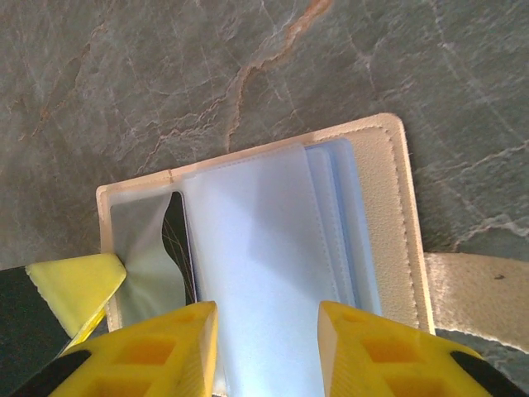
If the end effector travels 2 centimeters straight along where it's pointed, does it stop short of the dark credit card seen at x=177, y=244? Yes
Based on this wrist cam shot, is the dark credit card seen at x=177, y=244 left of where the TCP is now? Yes
